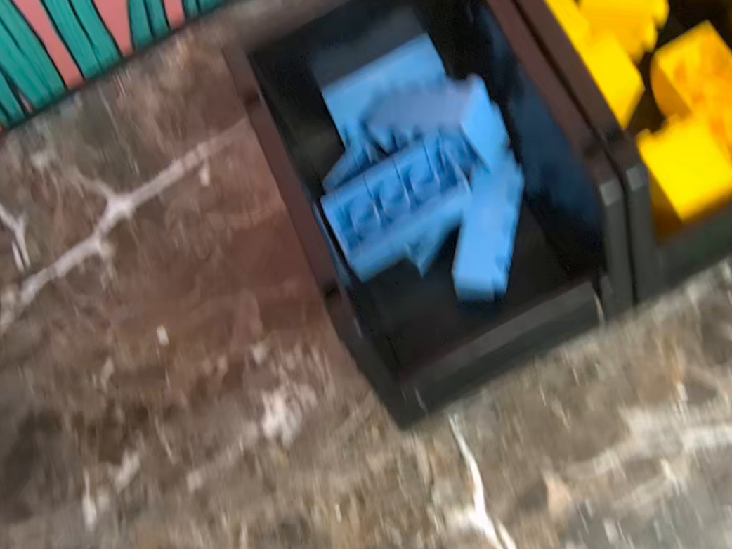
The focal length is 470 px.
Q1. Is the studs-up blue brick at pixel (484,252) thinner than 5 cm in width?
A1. Yes.

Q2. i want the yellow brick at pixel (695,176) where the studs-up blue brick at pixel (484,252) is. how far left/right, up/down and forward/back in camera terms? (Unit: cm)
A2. 9.7 cm to the left, 3.1 cm down, 0.9 cm forward.

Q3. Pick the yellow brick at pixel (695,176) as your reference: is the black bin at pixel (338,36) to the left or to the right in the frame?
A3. Left.

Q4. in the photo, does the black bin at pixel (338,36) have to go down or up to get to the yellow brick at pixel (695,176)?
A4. Down.

